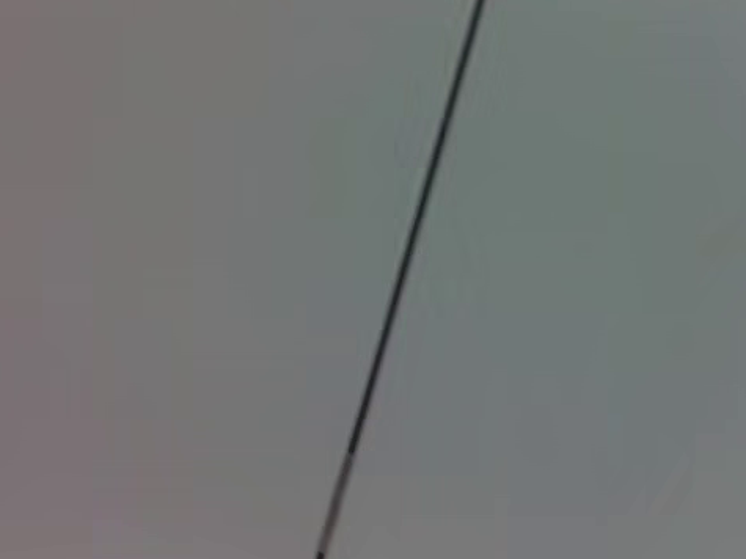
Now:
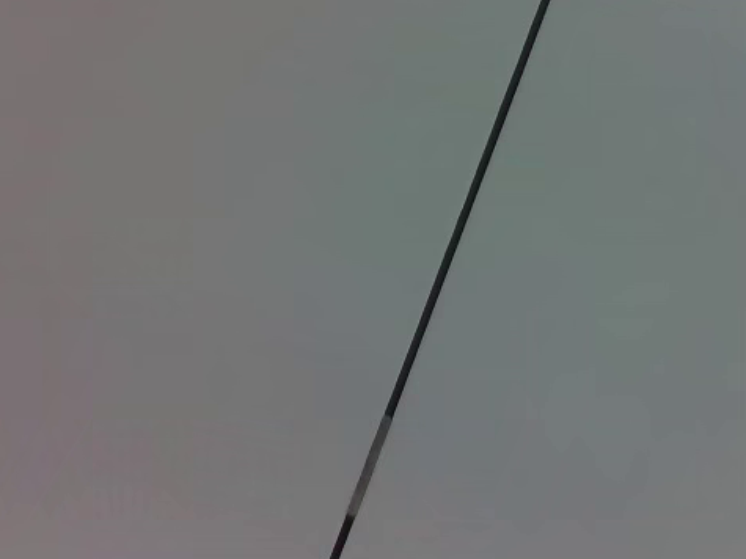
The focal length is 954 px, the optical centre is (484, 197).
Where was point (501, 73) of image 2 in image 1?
[435, 114]
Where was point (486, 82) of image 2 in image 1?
[420, 125]
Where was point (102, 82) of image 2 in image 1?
[52, 154]
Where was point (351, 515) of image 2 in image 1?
[321, 553]
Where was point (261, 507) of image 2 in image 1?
[234, 552]
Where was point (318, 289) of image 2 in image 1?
[274, 336]
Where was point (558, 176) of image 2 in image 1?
[496, 208]
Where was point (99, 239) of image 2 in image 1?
[59, 305]
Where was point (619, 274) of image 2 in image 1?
[561, 296]
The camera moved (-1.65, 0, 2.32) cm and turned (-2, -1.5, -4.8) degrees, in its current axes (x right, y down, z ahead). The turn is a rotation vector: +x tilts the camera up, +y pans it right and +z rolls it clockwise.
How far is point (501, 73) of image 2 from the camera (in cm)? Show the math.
In image 1: (435, 114)
Lens distortion: small
Corrected for the turn = (435, 114) rotated by (2, 1.5, 4.8) degrees = (468, 78)
Disparity in x = 468 - 501 = -33 px
Pixels from centre = 468 - 484 = -16 px
Depth = (focal length × move right - pixels from centre × move ahead) / disparity = (954 × (-1.65) - (-16) × 2.32) / (-33) = (-1574.1 - (-37.12)) / (-33) = -1536.98 / (-33) = 46.6 cm
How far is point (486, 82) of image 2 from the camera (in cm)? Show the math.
In image 1: (420, 125)
Lens distortion: small
Corrected for the turn = (420, 125) rotated by (2, 1.5, 4.8) degrees = (453, 87)
Disparity in x = 453 - 486 = -33 px
Pixels from centre = 453 - 484 = -31 px
Depth = (focal length × move right - pixels from centre × move ahead) / disparity = (954 × (-1.65) - (-31) × 2.32) / (-33) = (-1574.1 - (-71.92)) / (-33) = -1502.18 / (-33) = 45.5 cm
